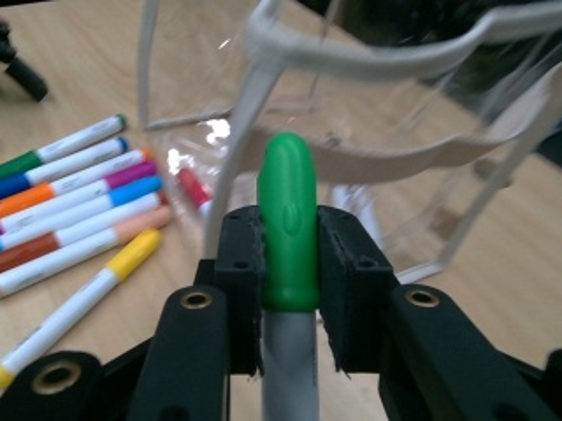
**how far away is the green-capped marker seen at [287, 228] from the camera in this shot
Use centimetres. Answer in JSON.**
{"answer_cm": 9.5}

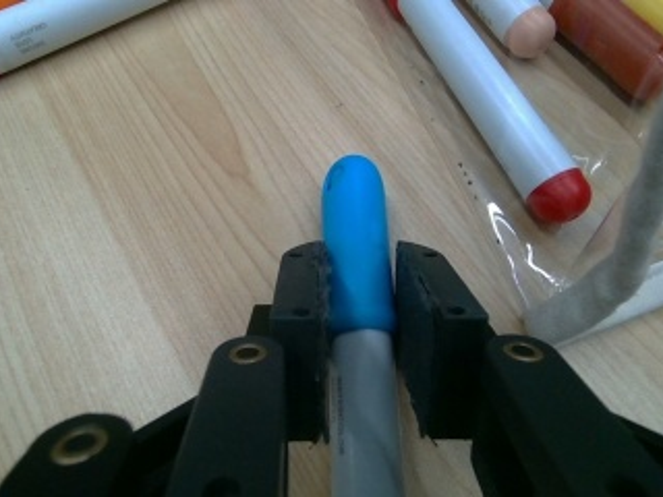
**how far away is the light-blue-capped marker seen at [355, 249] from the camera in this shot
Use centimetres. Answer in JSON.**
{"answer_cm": 9.0}

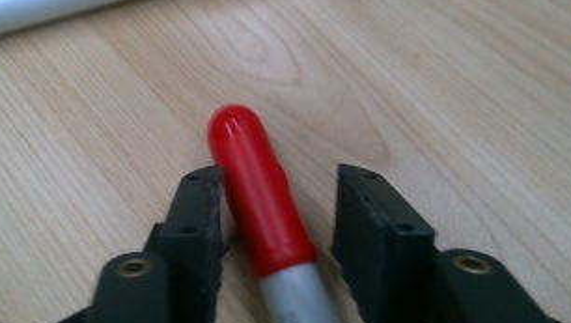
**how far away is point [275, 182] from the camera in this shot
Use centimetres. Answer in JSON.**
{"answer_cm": 9.2}

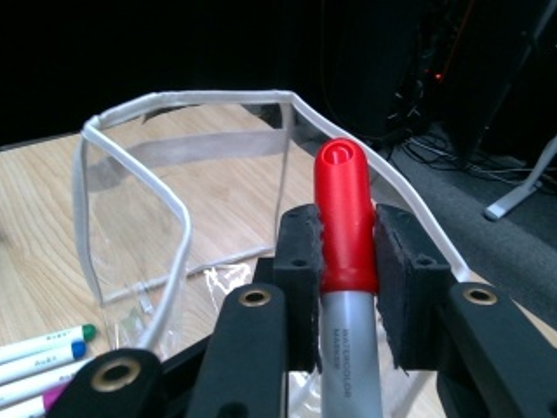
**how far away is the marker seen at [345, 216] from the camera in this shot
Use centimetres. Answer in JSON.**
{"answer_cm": 9.8}

